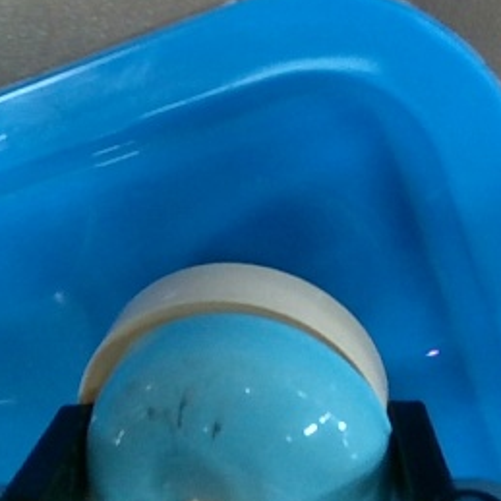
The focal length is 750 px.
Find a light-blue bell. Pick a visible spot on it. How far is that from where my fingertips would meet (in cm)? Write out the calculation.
Where the fingertips would meet: at (241, 434), depth ~ 16.4 cm
Light-blue bell: at (231, 430), depth ~ 12.1 cm
Ahead = object depth - fingertip depth = 12.1 - 16.4 = -4.3 cm
Right of the fingertips ~ 0.1 cm
Down from the fingertips ~ -1.6 cm
Distance = sqrt(ahead**2 + right**2 + down**2) = sqrt((-4.3)**2 + 0.1**2 + (-1.6)**2) = 4.6 cm
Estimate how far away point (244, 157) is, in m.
0.16
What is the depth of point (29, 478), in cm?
12.5
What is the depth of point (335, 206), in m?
0.16
